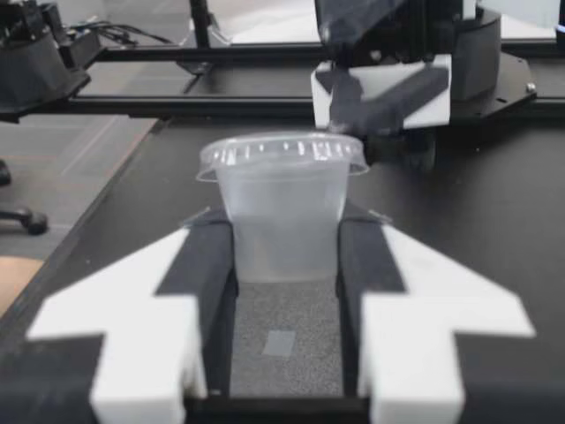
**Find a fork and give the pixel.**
I don't see any fork in this image.

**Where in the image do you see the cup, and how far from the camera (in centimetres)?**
(282,213), 10.4 cm

